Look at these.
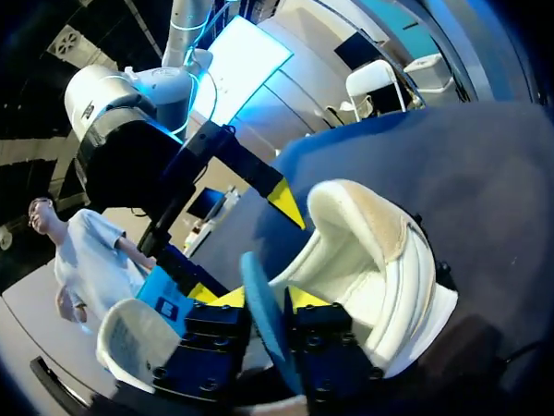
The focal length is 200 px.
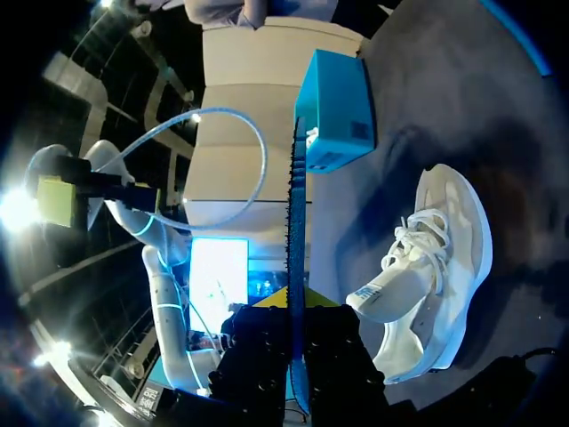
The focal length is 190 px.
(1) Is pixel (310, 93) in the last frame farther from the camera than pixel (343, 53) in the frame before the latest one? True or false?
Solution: false
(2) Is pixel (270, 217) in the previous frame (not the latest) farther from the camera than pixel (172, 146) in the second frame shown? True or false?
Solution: false
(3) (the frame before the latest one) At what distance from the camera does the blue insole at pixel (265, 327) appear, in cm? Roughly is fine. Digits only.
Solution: 7
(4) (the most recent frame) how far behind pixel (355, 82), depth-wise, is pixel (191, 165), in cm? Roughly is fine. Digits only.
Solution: 142
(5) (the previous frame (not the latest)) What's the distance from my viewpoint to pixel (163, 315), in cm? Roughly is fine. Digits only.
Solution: 33
